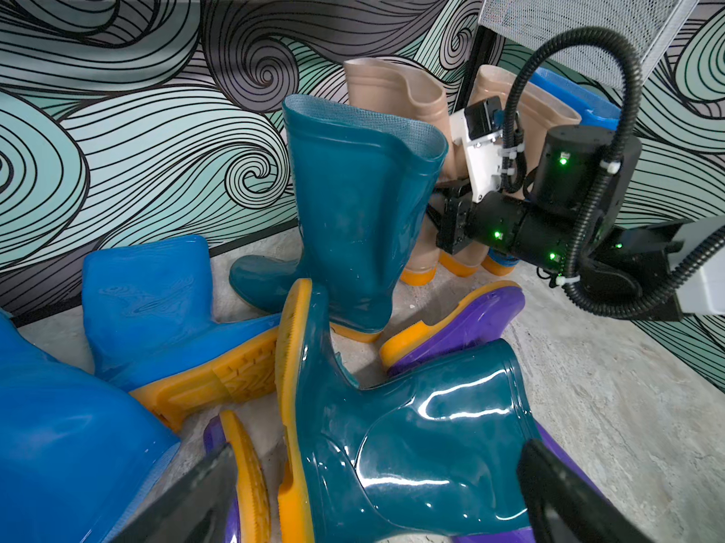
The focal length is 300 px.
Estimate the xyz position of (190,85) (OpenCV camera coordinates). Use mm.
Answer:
(-217, -221, 404)

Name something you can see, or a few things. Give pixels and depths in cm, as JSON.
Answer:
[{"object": "dark teal boot", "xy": [418, 446], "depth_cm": 29.4}]

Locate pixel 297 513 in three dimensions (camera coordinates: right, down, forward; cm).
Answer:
(-5.4, 19.4, 26.0)

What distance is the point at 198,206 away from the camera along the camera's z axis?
0.503 metres

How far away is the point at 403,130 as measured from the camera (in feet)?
0.852

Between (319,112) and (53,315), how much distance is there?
17.77 inches

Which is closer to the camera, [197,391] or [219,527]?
[219,527]

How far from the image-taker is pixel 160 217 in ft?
1.576

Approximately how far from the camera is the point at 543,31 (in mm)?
467

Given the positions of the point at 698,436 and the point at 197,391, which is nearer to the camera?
the point at 197,391

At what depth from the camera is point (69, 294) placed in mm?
468

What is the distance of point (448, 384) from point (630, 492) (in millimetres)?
258

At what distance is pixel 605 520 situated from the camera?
0.059 m

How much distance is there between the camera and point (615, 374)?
0.437 metres

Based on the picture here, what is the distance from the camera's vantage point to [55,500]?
25.0 centimetres

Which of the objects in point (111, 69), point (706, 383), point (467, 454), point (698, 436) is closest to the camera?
point (467, 454)

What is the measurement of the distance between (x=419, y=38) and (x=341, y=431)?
0.600 metres

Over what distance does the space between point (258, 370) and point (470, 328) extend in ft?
0.864
